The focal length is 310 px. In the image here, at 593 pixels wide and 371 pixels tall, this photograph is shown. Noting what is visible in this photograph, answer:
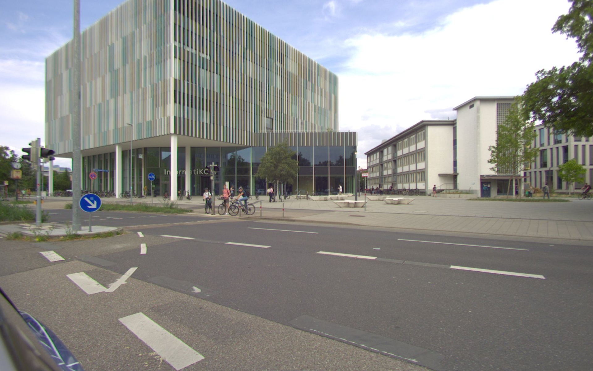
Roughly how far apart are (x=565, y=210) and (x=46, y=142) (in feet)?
264

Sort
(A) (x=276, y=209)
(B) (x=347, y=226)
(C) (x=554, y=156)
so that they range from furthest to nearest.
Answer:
(C) (x=554, y=156) > (A) (x=276, y=209) > (B) (x=347, y=226)

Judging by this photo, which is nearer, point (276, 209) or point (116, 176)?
point (276, 209)

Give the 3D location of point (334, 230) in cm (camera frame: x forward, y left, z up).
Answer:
(1166, -163, -170)

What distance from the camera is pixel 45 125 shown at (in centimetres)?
6378

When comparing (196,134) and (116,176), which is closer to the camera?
(196,134)

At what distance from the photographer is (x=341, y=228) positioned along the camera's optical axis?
12.5 meters

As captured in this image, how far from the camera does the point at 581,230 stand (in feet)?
35.2

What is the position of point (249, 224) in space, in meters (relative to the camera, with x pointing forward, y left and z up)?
(13.94, 1.93, -1.78)

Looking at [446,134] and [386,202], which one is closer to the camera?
[386,202]

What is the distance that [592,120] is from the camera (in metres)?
16.7

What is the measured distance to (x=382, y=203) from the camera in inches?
973

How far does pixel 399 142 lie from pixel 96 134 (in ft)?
177

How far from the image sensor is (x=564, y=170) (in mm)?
52049

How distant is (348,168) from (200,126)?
23.3 m

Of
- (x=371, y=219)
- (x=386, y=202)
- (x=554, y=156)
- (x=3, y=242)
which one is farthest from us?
(x=554, y=156)

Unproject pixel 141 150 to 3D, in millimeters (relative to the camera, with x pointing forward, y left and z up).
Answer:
(52136, 25487, 5661)

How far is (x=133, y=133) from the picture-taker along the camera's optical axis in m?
42.7

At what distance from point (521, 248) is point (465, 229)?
3.96 m

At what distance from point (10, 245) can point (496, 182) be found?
4723 centimetres

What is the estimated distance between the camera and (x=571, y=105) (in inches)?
637

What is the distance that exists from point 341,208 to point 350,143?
98.6 ft

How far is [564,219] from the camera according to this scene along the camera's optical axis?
43.2ft
